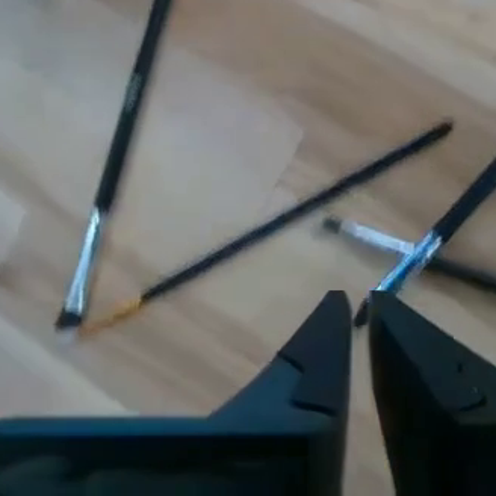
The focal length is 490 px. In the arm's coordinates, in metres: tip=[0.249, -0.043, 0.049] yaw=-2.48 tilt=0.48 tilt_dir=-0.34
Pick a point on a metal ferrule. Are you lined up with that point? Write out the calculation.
Metal ferrule: pixel (407, 259)
Spot straight below the gripper: (396, 285)
Gap right in the picture ≈ 0.003 m
Gap up in the picture ≈ 0.009 m
Picture right, in the arm's axes = (cos(yaw), sin(yaw)) = (cos(-2.48), sin(-2.48)) = (-0.789, -0.614)
Picture up, in the arm's axes = (-sin(yaw), cos(yaw)) = (0.614, -0.789)
Move = gap right × picture right + gap up × picture up = 0.003 × (-0.789, -0.614) + 0.009 × (0.614, -0.789) = (0.003, -0.009) m
Goal = tip + move = (0.249, -0.043) + (0.003, -0.009) = (0.252, -0.052) m
Length of the move = √(0.003² + (-0.009)²) = 0.009 m
Lined up (within 0.02 m)? 0.009 < 0.02, so yes
